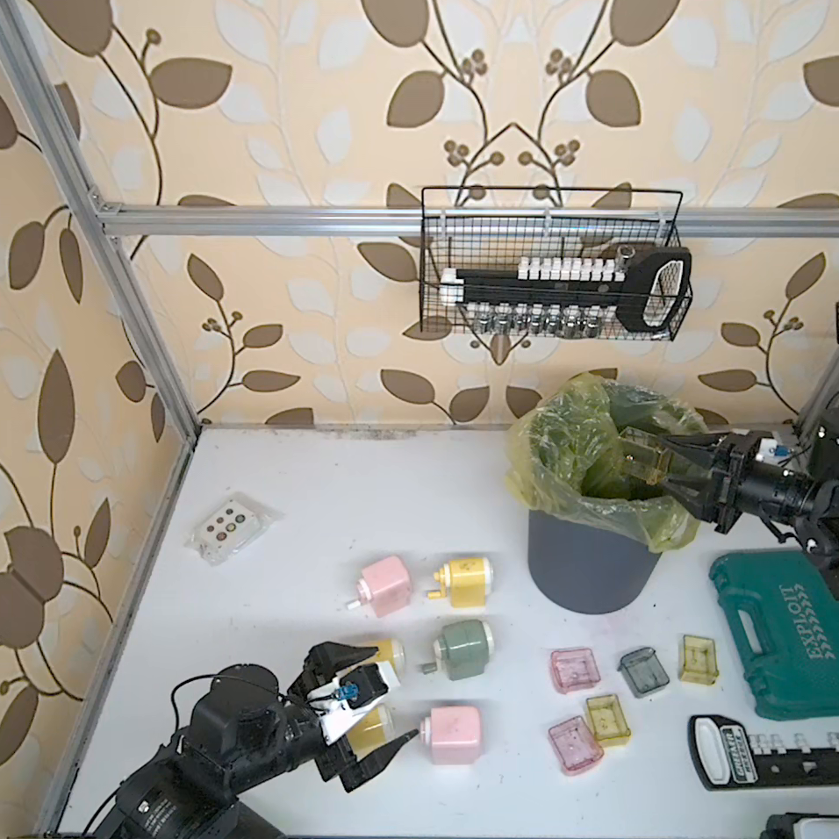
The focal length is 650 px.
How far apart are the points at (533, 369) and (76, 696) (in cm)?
88.5
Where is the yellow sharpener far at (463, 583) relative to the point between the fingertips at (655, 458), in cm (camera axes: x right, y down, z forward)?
-22.0, 17.2, 19.7
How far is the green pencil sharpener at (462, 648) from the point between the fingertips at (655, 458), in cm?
35.3
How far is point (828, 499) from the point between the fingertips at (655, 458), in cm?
19.3
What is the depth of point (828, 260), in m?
0.996
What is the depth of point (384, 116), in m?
0.843
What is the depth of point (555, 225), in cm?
92.1
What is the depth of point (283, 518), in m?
1.087
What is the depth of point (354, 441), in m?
1.217
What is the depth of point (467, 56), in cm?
78.8
